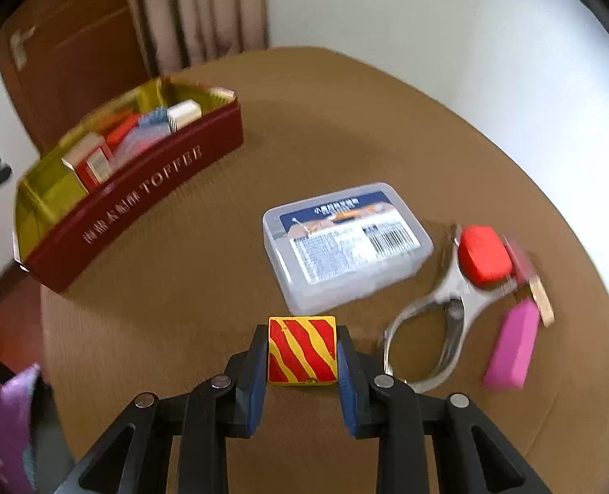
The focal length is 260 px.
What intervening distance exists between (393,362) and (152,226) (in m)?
0.197

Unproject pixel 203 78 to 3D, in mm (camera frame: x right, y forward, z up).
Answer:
(-171, 349, 296)

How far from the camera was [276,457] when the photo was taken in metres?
0.103

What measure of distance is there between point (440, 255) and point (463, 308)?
49 mm

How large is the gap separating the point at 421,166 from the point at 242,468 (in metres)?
0.288

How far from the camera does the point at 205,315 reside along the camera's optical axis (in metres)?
0.145

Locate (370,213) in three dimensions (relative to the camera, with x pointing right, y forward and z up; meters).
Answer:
(0.038, 0.146, 0.020)

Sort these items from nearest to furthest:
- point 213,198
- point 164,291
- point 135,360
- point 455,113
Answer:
point 135,360
point 164,291
point 213,198
point 455,113

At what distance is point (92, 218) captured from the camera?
0.138 m

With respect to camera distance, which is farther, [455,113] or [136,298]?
[455,113]

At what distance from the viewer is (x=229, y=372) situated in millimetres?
80

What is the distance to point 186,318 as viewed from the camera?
14.2cm

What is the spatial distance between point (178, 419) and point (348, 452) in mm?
99

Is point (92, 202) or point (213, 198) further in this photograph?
point (213, 198)

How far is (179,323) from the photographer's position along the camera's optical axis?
0.461ft

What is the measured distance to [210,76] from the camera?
0.353 m

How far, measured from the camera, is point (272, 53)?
430 millimetres

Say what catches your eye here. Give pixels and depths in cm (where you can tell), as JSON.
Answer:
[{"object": "clear plastic box", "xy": [347, 244]}, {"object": "red tin", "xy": [132, 189], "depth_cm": 15.7}, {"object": "red block", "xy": [485, 253], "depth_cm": 15.3}, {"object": "pink block", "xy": [514, 346], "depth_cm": 10.9}, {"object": "brown tabletop", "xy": [303, 143], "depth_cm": 23.7}]
